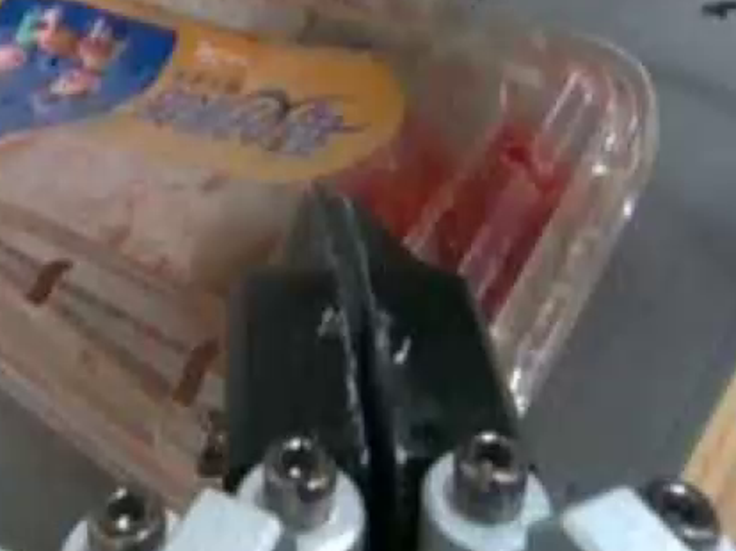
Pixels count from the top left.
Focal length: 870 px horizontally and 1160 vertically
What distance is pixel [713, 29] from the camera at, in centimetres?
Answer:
24.9 cm.
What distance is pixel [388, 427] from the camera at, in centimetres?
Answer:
10.2 cm.
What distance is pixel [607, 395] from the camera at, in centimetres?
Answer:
16.4 cm.
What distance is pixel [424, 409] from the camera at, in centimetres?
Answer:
10.3 cm.
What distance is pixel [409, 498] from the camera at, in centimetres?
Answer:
9.7 cm.
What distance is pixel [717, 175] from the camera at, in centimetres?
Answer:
20.5 cm.
